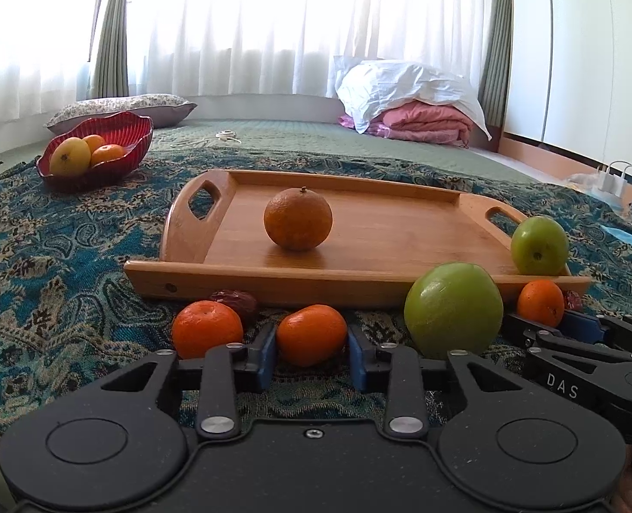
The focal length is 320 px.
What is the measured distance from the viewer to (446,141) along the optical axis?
1.410 metres

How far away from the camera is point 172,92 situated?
149.3 cm

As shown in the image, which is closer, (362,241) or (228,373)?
(228,373)

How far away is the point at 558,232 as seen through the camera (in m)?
0.221

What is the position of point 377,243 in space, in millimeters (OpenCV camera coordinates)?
(55, -11, 283)

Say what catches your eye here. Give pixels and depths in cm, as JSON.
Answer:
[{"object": "tangerine", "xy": [311, 334], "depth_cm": 13.7}, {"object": "bigger green apple", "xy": [453, 310], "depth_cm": 14.9}, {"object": "wooden tray", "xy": [380, 245], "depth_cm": 27.8}, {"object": "red bowl", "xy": [113, 129], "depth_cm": 50.0}]

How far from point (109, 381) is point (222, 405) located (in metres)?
0.035

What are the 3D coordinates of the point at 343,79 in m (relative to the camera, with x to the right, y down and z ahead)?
(0.145, -0.937, 1.515)

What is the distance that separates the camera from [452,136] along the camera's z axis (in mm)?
1409

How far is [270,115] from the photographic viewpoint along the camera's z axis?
1.646 metres

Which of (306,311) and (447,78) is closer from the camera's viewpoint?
(306,311)

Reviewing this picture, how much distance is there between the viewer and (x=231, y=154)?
24.69 inches

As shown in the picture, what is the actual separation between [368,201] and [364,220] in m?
0.067

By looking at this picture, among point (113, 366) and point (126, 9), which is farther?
point (126, 9)

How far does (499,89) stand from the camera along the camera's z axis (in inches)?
58.25

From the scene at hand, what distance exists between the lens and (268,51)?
1.457 meters

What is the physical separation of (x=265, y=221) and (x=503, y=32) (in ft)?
6.702

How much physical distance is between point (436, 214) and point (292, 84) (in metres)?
1.496
